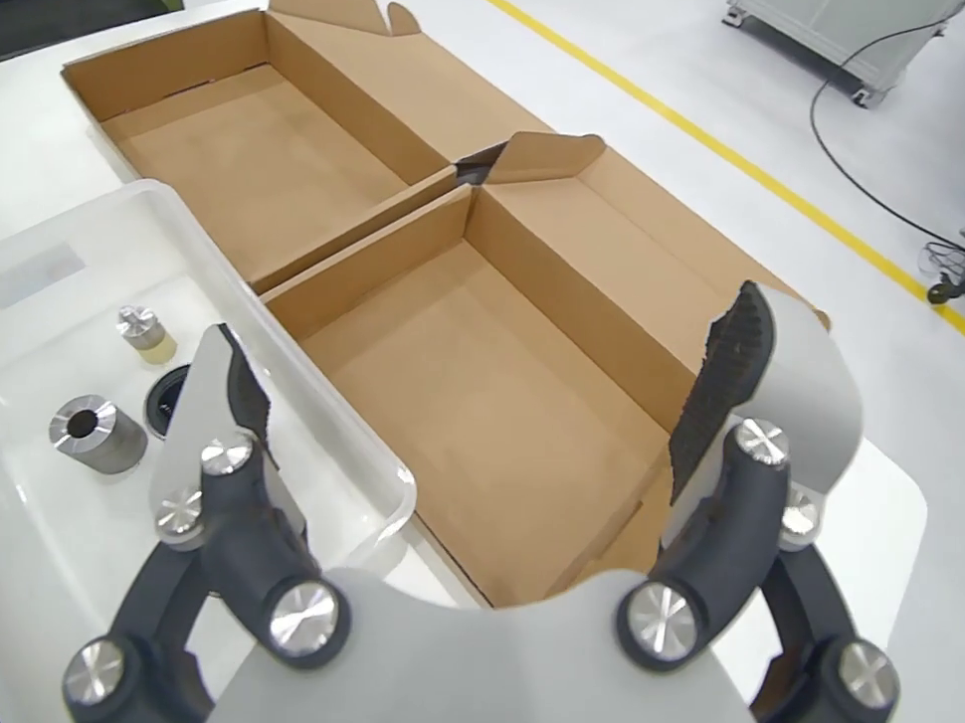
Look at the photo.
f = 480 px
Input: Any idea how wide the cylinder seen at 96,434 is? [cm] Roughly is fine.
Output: 6 centimeters
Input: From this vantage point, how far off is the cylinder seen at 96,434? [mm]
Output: 284 millimeters
